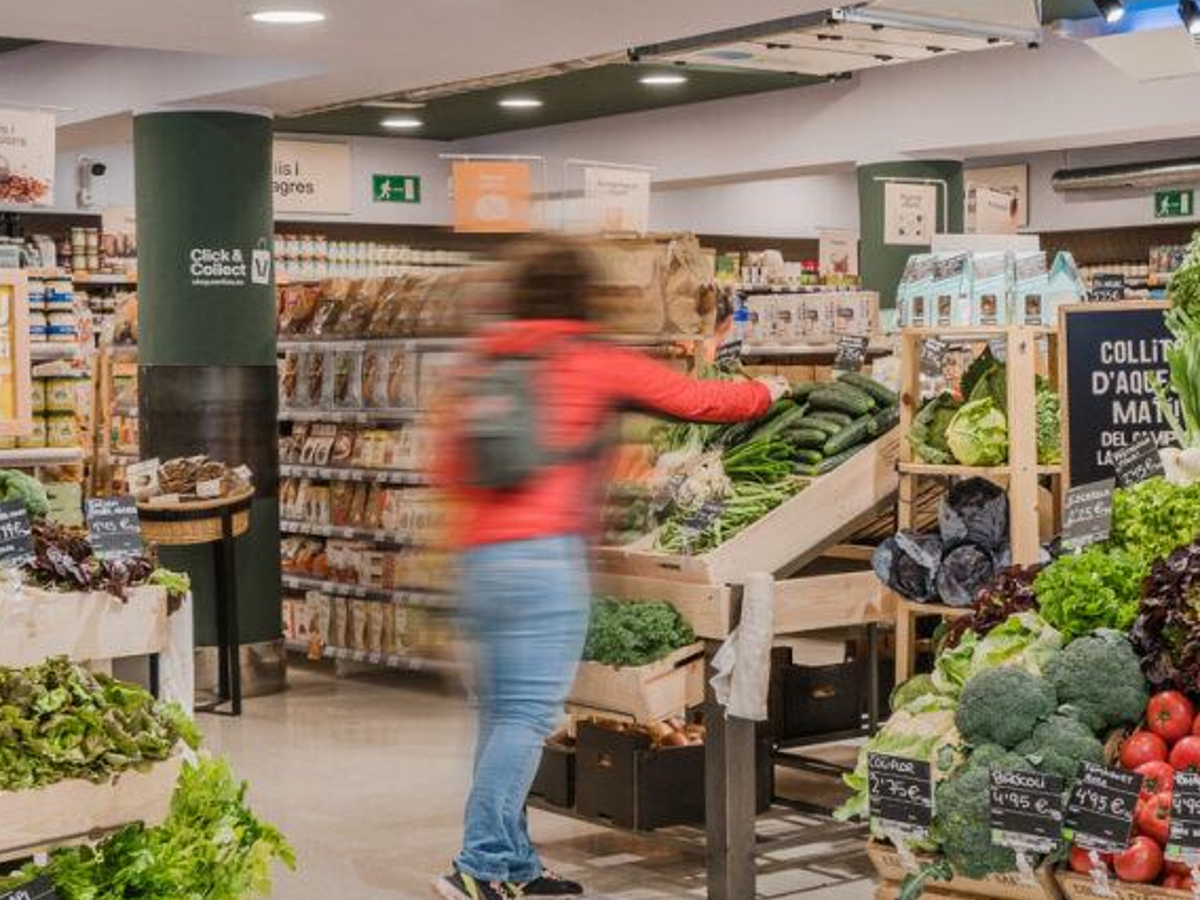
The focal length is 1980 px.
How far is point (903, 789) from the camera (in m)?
3.387
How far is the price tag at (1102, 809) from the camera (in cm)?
311.5
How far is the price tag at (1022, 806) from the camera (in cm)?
316.6
